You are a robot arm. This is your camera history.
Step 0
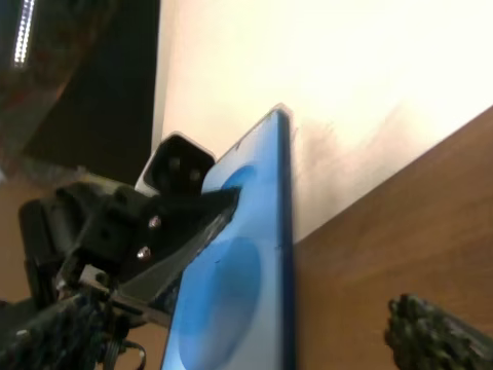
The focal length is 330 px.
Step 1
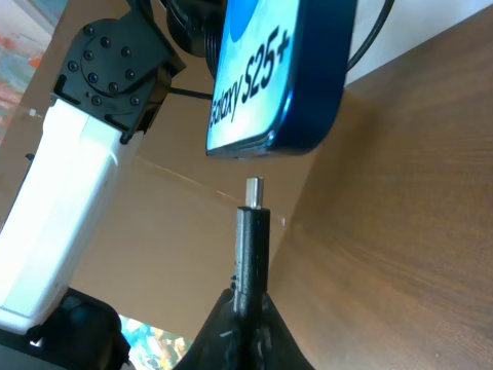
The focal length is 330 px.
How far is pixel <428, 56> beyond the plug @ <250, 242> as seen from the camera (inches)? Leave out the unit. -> 19.8
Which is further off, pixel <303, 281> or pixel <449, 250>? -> pixel <303, 281>
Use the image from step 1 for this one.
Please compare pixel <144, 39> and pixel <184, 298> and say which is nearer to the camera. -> pixel <144, 39>
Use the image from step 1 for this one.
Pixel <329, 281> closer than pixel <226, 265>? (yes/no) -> Yes.
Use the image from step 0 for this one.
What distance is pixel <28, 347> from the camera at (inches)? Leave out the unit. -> 2.6
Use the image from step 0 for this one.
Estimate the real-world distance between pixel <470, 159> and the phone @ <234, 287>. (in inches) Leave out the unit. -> 14.3
